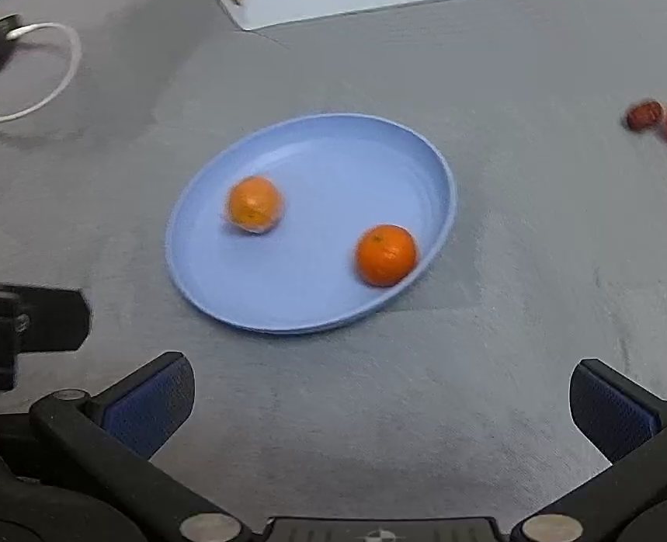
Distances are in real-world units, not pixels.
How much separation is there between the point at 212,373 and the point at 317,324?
0.075 m

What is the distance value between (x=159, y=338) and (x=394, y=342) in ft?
0.500

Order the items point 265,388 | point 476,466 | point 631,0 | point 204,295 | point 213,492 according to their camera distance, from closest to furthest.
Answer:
1. point 476,466
2. point 213,492
3. point 265,388
4. point 204,295
5. point 631,0

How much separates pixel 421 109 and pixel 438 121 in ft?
0.079

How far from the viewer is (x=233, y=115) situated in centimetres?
51.9

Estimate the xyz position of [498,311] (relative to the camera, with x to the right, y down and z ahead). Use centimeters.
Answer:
(9.7, 2.5, 33.6)

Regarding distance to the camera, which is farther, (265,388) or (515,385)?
(265,388)

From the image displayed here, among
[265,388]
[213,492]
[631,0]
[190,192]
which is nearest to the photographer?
[213,492]

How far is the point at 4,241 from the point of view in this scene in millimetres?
346

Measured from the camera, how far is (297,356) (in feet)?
1.152

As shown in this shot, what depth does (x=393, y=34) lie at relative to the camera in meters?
0.561

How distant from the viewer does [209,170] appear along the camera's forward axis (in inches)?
17.33

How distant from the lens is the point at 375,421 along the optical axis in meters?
0.315

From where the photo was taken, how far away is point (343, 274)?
374mm

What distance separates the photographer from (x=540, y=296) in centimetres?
33.4

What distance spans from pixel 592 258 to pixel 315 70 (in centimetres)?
33.9

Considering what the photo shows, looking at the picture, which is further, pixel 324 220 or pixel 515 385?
pixel 324 220

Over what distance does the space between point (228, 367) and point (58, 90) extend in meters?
0.251

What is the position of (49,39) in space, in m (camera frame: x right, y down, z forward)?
(-0.238, -0.184, 0.410)

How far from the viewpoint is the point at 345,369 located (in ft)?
1.111

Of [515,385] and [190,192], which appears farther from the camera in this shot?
[190,192]

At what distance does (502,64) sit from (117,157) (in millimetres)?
348

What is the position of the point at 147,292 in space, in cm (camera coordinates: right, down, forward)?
(-12.9, 1.6, 38.9)
